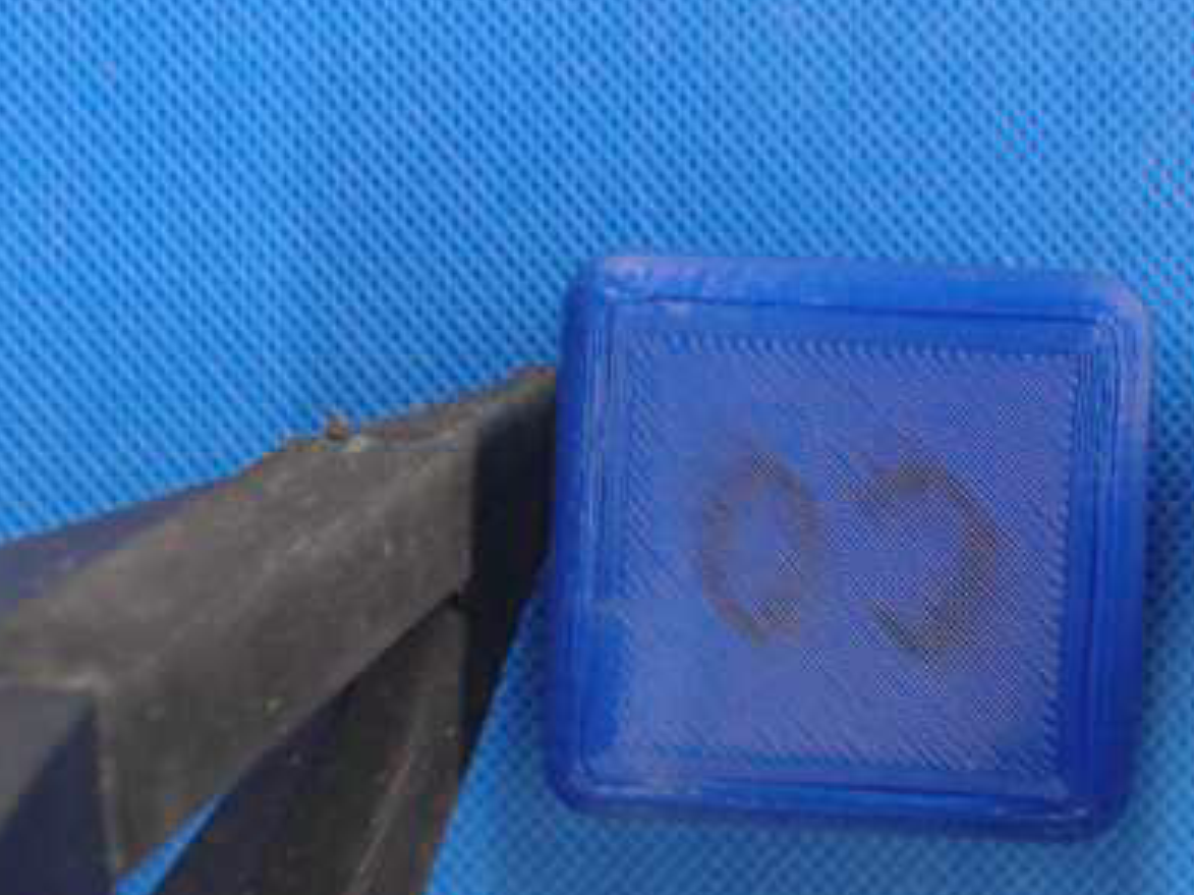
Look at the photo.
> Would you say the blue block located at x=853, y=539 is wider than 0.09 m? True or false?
false
